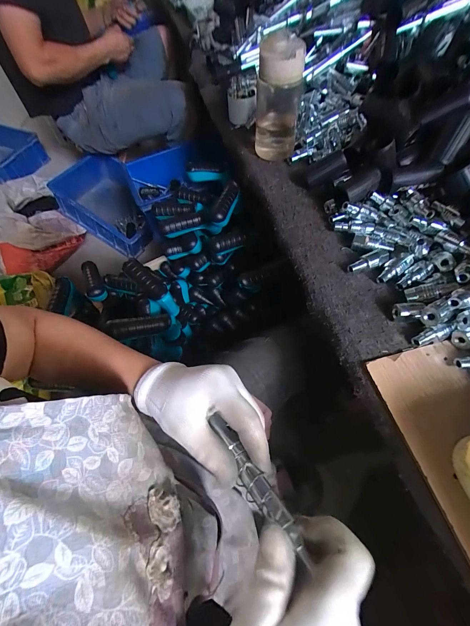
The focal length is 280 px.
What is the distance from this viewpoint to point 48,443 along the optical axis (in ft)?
0.592

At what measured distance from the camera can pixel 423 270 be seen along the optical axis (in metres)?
0.346

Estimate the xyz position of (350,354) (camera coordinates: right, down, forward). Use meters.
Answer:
(0.130, 0.047, 0.316)

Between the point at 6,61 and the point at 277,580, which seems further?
the point at 6,61

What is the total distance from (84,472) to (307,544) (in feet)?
0.522

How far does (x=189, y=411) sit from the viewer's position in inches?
9.35

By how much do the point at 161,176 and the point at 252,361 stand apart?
0.890m

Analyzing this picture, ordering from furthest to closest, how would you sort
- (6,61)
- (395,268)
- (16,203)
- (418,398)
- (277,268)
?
(16,203) > (6,61) > (277,268) > (395,268) > (418,398)

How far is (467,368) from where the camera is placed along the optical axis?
0.281 metres

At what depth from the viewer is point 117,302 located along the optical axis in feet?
2.257

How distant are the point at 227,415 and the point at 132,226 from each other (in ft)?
4.021

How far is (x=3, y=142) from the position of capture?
6.056 ft

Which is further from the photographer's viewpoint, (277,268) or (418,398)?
(277,268)

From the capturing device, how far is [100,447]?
0.676 feet

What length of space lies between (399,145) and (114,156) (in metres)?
1.225

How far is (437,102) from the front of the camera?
387 millimetres

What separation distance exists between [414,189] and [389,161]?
0.166ft

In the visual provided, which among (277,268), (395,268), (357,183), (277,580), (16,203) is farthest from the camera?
(16,203)

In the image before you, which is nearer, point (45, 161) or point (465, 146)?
point (465, 146)

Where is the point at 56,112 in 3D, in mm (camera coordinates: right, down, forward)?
(-723, -815, 1139)

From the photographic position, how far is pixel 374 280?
1.174ft

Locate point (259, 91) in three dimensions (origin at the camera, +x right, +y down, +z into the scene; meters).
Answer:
(0.038, -0.340, 0.431)

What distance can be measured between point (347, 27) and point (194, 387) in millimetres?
706
